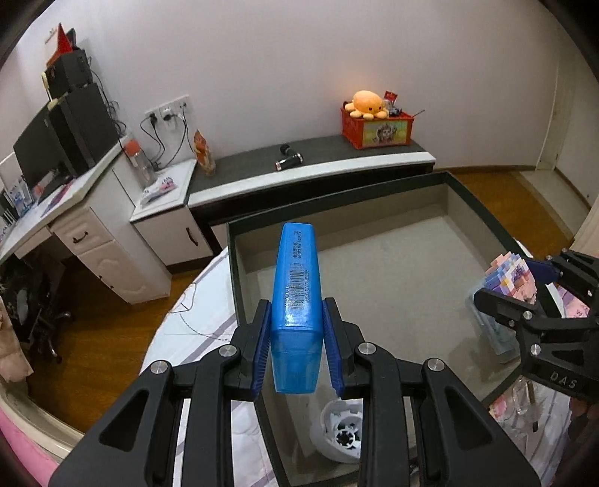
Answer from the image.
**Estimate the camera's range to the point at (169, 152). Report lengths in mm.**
998 millimetres

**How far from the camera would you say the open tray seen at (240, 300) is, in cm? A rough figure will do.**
17 centimetres

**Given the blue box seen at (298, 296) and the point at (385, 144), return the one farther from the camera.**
the point at (385, 144)

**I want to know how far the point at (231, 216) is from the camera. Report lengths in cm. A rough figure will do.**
98 centimetres

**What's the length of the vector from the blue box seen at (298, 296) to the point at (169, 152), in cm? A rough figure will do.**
122 centimetres

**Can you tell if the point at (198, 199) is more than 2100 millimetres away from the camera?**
no

